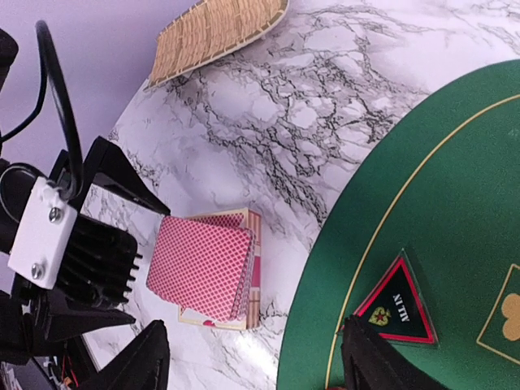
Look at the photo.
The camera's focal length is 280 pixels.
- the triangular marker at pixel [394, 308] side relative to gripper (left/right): right
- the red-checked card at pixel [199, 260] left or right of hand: left
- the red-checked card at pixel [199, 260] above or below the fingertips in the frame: above
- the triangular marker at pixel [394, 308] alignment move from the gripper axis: 8.8 cm right / 4.3 cm down
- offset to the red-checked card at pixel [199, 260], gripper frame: 4.0 cm left / 4.1 cm down / 9.3 cm forward
